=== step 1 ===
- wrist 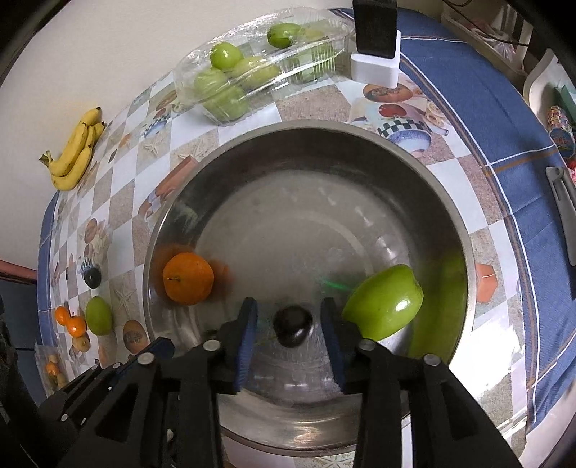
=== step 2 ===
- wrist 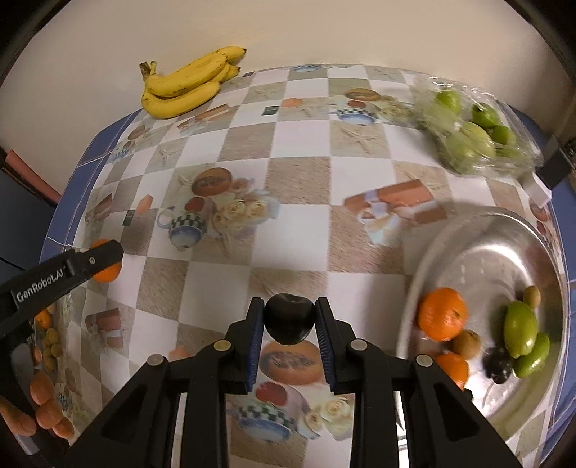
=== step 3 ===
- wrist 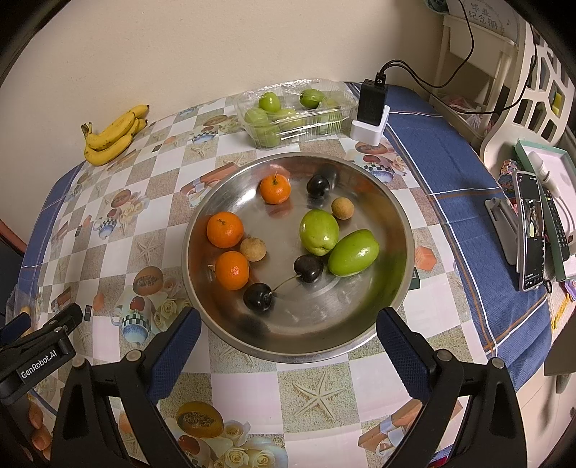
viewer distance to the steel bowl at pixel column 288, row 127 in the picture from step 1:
14 cm
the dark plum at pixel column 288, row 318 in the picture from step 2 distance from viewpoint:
11 cm
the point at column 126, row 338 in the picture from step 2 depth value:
19 cm
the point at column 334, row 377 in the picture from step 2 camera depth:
6 cm
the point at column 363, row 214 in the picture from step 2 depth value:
19 cm
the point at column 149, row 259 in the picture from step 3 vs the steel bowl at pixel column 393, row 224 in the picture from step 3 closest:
the steel bowl at pixel column 393, row 224 in the picture from step 3
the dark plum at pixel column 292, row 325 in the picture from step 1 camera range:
11 cm
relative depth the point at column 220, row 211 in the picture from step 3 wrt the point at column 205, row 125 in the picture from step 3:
-13 cm
